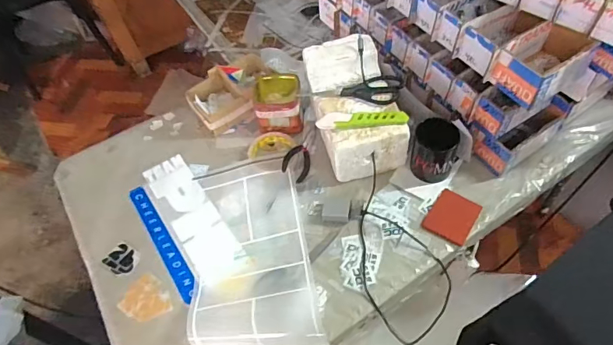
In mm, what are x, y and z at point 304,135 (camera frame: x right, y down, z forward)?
(-1, -78, 900)

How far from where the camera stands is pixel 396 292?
0.694 meters

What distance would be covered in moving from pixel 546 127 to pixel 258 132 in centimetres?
57.4

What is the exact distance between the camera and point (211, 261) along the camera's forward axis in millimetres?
763

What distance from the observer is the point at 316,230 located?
774mm

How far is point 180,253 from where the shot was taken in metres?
0.783

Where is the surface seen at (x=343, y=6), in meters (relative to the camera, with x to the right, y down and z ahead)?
(0.088, -0.382, 0.977)

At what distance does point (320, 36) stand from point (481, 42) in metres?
0.496

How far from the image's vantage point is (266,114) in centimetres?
85.8

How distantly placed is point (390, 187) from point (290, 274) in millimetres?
245

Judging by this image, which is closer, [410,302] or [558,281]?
[558,281]

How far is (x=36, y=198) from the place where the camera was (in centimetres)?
183.1

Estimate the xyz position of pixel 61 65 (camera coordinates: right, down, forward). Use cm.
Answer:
(-123.1, -55.3, 234.9)

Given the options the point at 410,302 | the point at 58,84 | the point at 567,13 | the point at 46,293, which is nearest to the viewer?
the point at 567,13

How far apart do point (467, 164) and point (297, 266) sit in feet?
1.244

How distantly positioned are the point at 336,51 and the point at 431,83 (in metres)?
0.198

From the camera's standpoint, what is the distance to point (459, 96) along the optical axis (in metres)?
0.759

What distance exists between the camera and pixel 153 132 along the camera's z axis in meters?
0.943

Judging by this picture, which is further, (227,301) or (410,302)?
(410,302)

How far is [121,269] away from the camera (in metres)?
0.771

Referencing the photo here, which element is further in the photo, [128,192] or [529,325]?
[128,192]

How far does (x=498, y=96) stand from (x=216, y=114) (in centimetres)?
56.2

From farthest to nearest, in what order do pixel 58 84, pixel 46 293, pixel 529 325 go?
pixel 58 84 → pixel 46 293 → pixel 529 325
